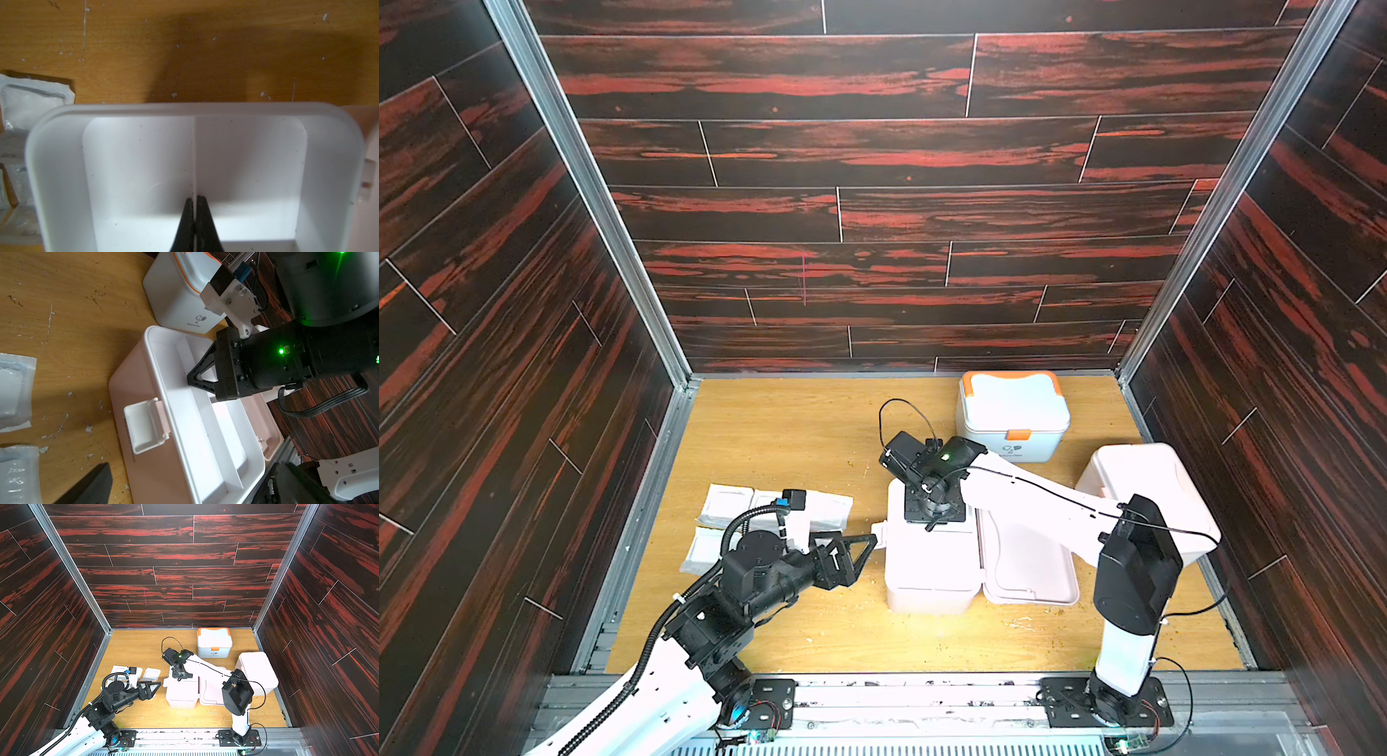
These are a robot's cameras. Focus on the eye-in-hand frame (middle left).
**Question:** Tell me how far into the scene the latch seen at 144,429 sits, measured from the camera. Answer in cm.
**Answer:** 17.2

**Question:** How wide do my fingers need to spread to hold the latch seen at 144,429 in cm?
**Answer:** 3.8

